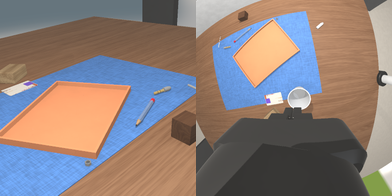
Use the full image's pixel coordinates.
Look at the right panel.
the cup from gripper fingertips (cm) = 33
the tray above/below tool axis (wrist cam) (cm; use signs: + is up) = 14
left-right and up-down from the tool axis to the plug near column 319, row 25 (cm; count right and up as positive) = (9, 26)
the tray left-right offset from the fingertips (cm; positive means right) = -15
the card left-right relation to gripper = left
